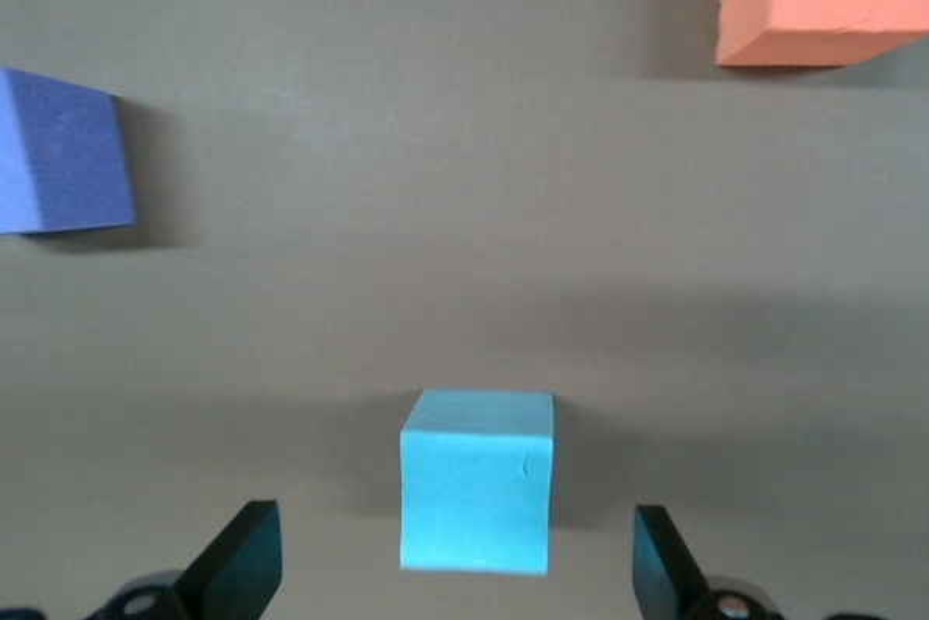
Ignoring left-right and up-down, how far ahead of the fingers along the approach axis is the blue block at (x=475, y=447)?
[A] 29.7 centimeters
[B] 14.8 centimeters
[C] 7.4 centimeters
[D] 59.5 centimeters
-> C
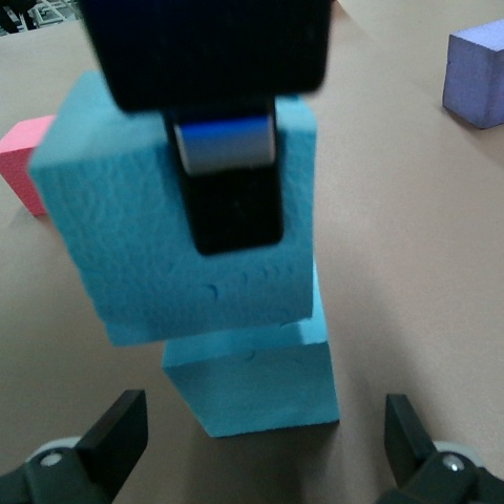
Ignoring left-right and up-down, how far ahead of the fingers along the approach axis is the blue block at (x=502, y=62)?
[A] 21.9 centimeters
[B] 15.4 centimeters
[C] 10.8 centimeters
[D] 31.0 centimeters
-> B
